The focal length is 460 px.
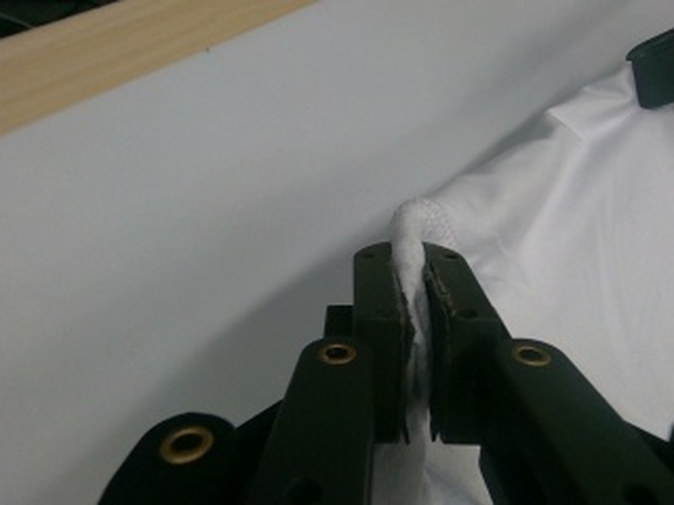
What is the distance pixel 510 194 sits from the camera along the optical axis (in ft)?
0.61

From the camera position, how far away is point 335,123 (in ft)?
0.73

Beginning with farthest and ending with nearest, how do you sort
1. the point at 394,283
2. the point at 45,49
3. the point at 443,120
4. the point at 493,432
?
1. the point at 45,49
2. the point at 443,120
3. the point at 394,283
4. the point at 493,432

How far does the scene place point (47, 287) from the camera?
0.533 feet

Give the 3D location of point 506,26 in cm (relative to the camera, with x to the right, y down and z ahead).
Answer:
(11.0, -14.7, 28.9)

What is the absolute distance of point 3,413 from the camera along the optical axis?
0.14 meters

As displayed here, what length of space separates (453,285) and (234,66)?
19.8 cm

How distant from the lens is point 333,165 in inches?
8.10

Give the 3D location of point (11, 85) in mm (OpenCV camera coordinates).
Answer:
(-168, -87, 246)

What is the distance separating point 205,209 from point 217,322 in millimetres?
52

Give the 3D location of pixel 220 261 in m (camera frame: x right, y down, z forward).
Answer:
(-0.043, 0.004, 0.173)

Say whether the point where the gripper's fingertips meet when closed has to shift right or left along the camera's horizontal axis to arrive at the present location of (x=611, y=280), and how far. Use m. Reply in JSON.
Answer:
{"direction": "right", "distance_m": 0.097}

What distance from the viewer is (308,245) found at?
179 millimetres

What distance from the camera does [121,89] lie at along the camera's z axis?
0.22 meters

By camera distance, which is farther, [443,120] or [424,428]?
[443,120]

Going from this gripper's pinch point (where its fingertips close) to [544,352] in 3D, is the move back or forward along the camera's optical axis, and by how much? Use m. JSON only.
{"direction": "back", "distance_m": 0.043}

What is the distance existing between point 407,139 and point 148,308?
0.14 meters

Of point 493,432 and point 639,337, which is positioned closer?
point 493,432

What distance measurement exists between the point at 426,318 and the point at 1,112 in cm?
24.9

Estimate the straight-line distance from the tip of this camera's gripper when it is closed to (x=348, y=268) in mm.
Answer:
63

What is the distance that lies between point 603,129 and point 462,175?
0.237 ft

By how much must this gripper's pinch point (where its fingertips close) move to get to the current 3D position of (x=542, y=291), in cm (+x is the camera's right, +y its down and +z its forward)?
(6.4, 0.8, 6.1)

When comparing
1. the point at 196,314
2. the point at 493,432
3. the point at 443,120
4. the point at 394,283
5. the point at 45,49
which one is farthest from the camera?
the point at 45,49

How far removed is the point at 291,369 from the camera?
0.15m

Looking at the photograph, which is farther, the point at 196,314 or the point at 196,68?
the point at 196,68

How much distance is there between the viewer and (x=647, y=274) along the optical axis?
18.4cm
